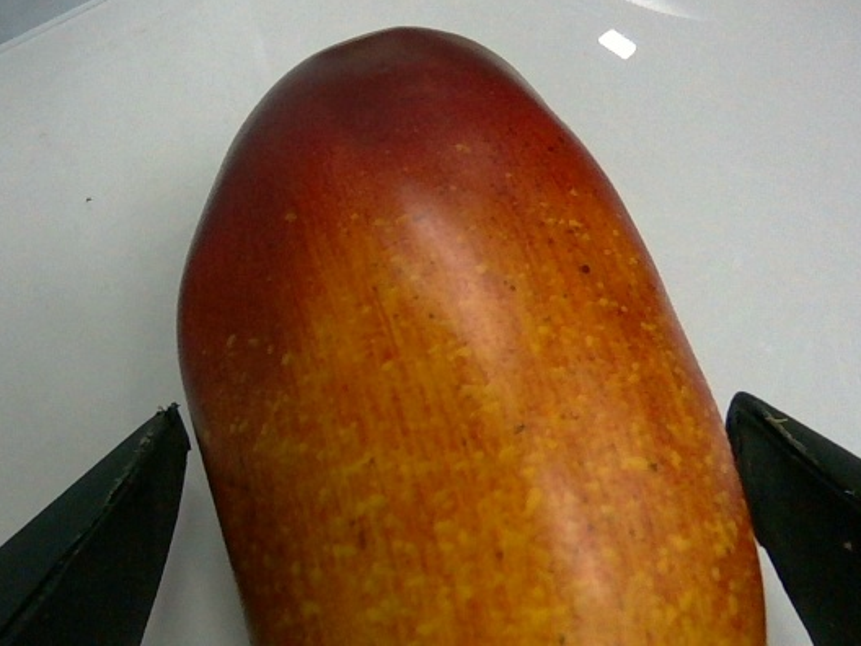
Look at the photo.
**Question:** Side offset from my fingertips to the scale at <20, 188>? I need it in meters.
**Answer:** From here, 0.097 meters to the left.

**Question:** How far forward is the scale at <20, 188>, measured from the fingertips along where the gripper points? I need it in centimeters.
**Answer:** 7.0 centimeters along the approach axis.

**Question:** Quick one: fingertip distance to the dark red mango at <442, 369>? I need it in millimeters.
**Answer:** My estimate: 41 millimeters.

